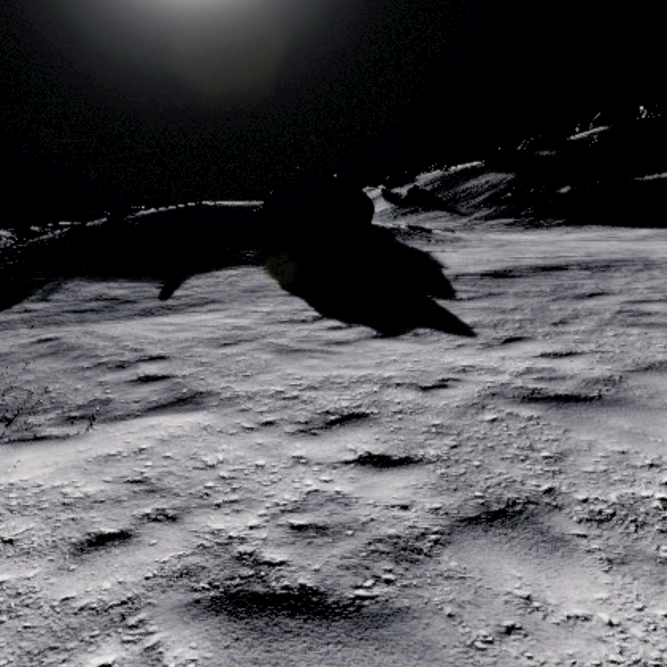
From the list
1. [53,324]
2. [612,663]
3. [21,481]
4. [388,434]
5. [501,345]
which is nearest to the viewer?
[612,663]

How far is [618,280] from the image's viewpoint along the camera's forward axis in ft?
42.3

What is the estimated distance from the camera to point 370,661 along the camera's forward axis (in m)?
2.38

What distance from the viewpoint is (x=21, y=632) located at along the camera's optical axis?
8.11 feet

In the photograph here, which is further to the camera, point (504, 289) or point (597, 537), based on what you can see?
point (504, 289)

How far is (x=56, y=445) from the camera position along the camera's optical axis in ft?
16.7

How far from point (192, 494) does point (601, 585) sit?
282 centimetres

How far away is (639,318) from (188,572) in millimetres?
8837

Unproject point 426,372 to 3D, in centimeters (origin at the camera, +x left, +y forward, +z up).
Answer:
(-124, 696, -55)

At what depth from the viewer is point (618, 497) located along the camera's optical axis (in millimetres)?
3825

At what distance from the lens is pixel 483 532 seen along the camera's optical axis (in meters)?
3.41

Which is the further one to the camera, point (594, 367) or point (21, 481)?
point (594, 367)

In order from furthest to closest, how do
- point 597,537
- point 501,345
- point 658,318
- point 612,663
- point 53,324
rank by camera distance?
1. point 53,324
2. point 658,318
3. point 501,345
4. point 597,537
5. point 612,663

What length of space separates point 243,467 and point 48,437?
2.68m

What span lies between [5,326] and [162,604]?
42.7 ft

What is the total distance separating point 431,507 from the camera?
3.72m

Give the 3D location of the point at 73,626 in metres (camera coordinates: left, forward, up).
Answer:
(1.39, 2.52, -1.57)

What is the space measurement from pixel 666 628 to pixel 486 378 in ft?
13.3

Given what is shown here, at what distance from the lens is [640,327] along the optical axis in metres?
8.51

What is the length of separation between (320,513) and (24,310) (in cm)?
1449

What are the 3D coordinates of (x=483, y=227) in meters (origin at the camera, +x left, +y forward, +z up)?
(-15.35, 54.66, 10.70)

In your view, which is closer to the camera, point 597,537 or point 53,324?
point 597,537

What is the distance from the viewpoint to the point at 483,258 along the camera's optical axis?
59.2 ft
